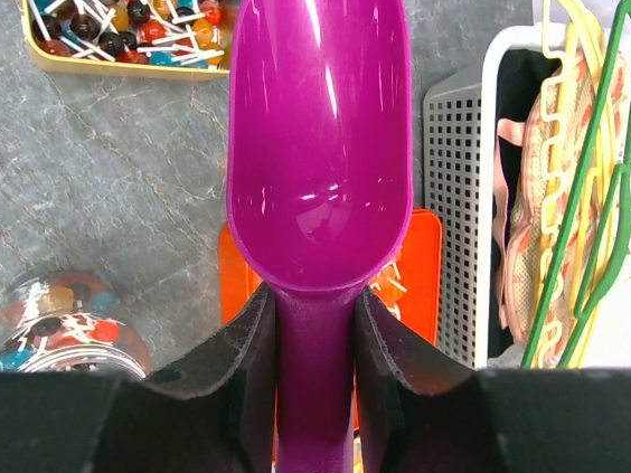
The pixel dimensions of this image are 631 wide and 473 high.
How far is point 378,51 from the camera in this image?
0.13 metres

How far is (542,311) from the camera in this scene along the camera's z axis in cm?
37.1

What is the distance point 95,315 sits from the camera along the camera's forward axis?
257mm

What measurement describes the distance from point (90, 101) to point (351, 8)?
209 millimetres

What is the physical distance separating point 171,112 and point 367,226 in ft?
0.72

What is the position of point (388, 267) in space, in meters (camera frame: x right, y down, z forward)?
(0.071, 0.030, 0.421)

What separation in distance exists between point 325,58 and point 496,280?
33.4cm

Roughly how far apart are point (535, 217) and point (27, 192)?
0.39 m

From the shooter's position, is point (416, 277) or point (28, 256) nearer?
point (28, 256)

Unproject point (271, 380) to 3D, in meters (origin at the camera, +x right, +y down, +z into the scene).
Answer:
(-0.011, 0.035, 0.107)

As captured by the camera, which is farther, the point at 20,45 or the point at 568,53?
the point at 568,53

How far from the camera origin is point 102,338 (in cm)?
25.5

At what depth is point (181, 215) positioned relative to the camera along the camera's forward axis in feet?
1.04

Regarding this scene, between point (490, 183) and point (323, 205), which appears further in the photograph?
point (490, 183)

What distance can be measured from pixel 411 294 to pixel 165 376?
368 millimetres

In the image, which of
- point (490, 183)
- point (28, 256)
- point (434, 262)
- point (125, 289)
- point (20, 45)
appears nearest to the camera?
point (20, 45)

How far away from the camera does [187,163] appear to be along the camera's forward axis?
0.31 meters

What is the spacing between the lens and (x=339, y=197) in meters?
0.13

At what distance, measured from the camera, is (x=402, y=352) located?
87 millimetres

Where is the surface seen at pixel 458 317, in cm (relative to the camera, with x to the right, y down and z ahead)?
(12.9, 7.3, 39.3)

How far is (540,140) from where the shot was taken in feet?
1.18

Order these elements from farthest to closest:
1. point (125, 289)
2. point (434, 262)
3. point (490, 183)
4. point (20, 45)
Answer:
point (434, 262) → point (490, 183) → point (125, 289) → point (20, 45)
